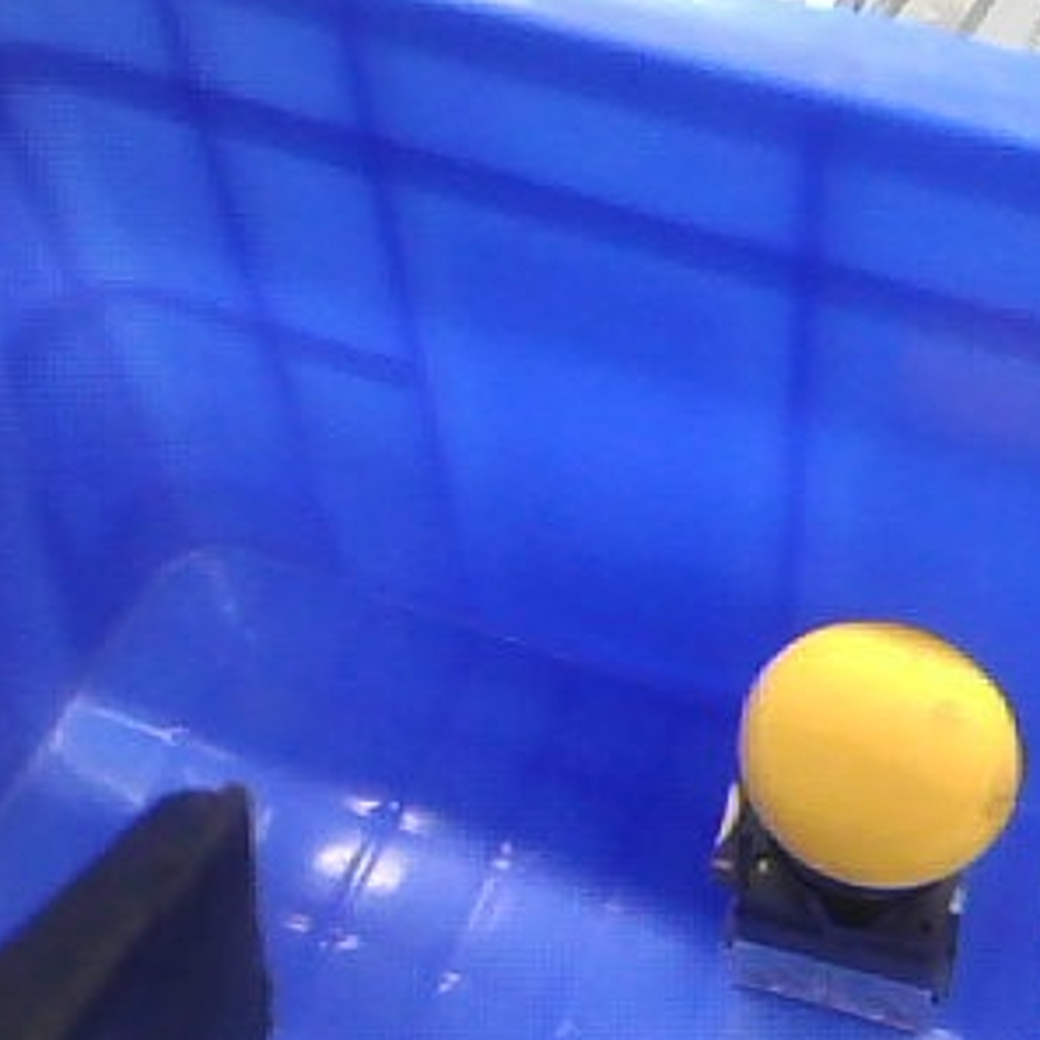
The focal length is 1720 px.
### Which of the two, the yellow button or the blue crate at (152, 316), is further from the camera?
blue crate

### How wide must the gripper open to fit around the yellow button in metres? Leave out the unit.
0.038

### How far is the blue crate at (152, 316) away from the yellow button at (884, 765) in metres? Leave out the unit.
0.144

